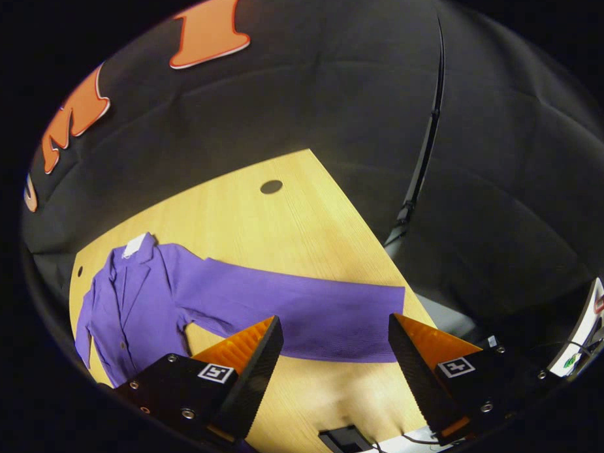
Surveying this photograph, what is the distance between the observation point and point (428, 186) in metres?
0.644

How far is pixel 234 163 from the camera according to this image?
0.553 metres

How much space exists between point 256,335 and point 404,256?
41.77 inches

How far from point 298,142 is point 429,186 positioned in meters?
0.487

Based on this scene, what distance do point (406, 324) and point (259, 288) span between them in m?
0.243

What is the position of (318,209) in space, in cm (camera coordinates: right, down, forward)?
(3.3, -3.9, 41.5)

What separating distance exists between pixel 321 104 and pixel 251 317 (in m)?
0.531

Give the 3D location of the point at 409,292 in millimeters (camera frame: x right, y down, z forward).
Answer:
(153, 107, 258)

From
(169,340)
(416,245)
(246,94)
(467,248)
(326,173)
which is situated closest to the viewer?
(169,340)

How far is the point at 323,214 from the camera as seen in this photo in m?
0.402

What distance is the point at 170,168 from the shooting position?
472 mm

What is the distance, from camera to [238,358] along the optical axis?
0.280 ft

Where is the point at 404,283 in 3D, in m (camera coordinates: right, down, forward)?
(0.149, 0.095, 0.270)

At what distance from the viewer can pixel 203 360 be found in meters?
0.079

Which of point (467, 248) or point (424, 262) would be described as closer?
point (467, 248)

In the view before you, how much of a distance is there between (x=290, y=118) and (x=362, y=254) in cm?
40.7

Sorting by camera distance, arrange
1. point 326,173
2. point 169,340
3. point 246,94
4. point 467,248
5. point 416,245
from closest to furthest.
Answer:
point 169,340 → point 246,94 → point 326,173 → point 467,248 → point 416,245

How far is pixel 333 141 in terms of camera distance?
1.780 ft

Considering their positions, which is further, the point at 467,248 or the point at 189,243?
the point at 467,248

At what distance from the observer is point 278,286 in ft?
1.004

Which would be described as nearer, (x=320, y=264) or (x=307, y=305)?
(x=307, y=305)

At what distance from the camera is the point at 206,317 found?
0.275m

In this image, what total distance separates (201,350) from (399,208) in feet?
2.769
